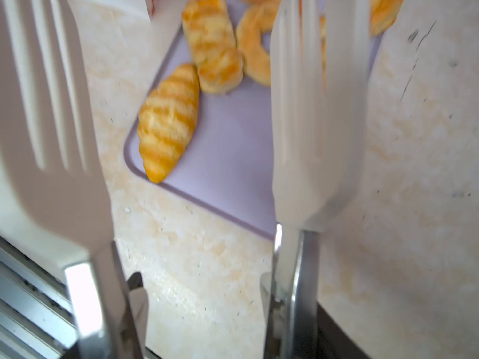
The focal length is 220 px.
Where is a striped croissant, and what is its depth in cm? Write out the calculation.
Position in the image: (168, 113)
Endpoints: (164, 179), (170, 75)
Size in the image = sqrt((170 - 164)**2 + (179 - 75)**2) = 104 px
Actual size ~ 11.7 cm
Distance from the camera = focal length * actual size / size in the image = 220 * 11.7 / 104 = 24.8 cm
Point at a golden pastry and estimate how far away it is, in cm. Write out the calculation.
Position in the image: (206, 22)
Endpoints: (190, 51), (235, 37)
Size in the image = sqrt((235 - 190)**2 + (51 - 37)**2) = 47 px
Actual size ~ 5.6 cm
Distance from the camera = focal length * actual size / size in the image = 220 * 5.6 / 47 = 26.2 cm
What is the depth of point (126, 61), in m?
0.287
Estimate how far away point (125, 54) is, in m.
0.288
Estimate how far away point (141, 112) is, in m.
0.248
